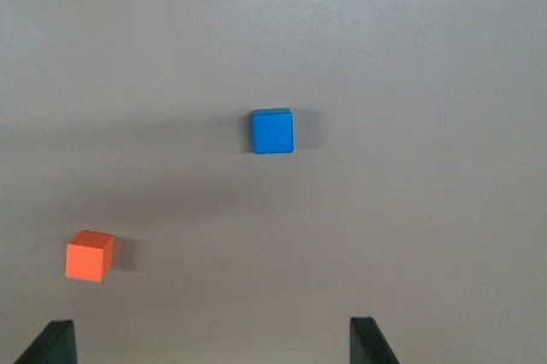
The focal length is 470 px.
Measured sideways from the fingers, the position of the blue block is 52 mm to the right.
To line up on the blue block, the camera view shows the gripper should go up.
